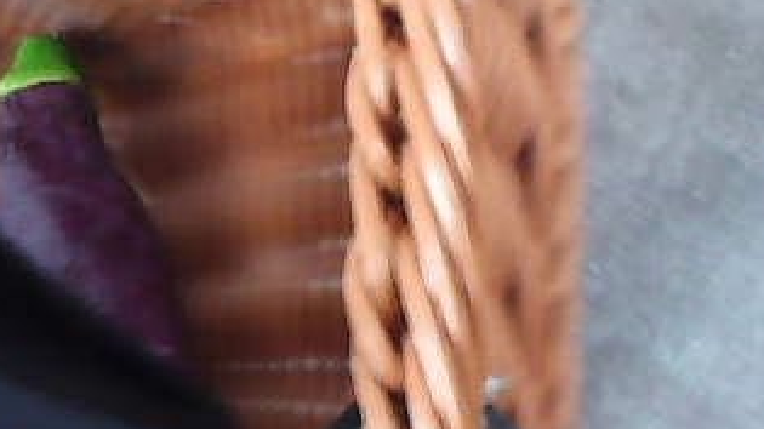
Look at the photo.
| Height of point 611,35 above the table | 0.000 meters |
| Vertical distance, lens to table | 0.252 meters |
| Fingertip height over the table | 0.137 meters |
